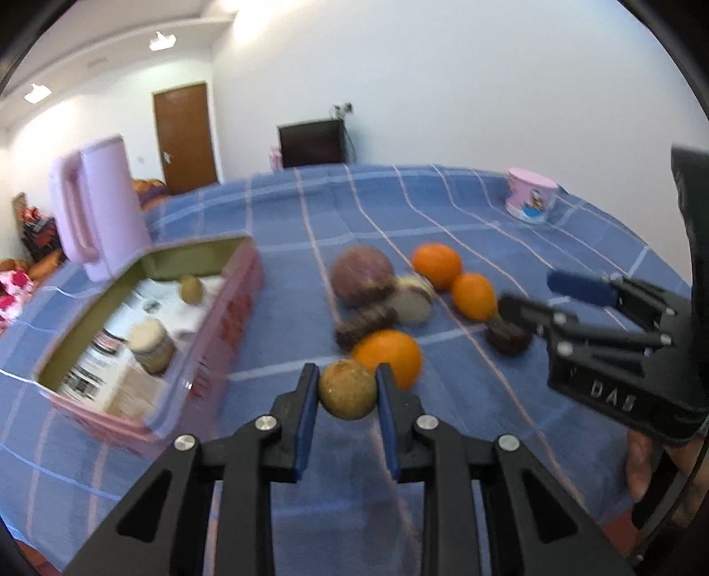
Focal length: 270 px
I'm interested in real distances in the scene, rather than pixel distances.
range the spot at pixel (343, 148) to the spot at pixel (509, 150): 39 inches
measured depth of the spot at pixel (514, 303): 5 inches
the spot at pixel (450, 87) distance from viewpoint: 36 inches
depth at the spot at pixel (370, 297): 8 inches
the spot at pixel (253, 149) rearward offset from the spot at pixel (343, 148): 44 inches
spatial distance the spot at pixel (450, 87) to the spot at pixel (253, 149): 95 inches
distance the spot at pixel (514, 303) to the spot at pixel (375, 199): 14 inches
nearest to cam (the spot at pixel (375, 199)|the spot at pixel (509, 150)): the spot at pixel (375, 199)
